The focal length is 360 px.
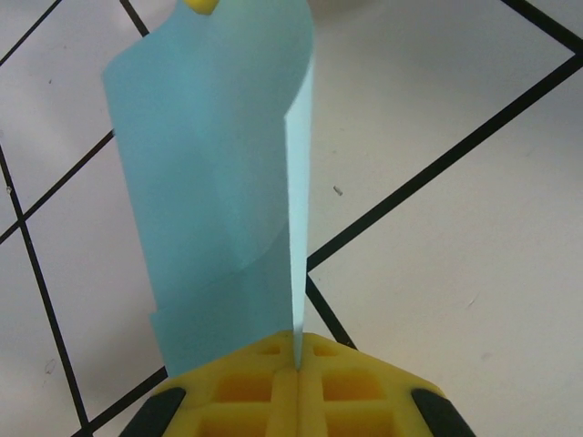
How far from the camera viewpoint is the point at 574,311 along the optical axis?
0.283 ft

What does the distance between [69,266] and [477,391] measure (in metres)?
0.155

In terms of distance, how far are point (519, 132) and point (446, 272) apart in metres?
0.044

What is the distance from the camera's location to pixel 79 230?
0.501 feet

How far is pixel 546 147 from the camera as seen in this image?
0.096m

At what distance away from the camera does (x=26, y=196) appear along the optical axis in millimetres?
170

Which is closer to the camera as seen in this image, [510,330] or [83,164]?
[510,330]

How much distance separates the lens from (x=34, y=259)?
160 millimetres

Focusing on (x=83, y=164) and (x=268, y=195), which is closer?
(x=268, y=195)

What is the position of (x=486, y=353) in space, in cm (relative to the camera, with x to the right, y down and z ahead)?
(5.0, 3.4, 9.1)

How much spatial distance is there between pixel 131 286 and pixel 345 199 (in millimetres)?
87

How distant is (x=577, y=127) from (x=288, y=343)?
3.67 inches

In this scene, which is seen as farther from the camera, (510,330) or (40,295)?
(40,295)

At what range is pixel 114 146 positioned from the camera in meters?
0.155

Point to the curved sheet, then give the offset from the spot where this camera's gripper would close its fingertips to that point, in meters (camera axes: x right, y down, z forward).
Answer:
(219, 182), offset (-0.027, -0.048, 0.038)

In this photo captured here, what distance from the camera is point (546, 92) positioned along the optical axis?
0.322 feet

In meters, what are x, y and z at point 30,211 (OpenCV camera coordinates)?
(-0.122, -0.004, 0.167)

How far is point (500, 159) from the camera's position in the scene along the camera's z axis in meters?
0.099
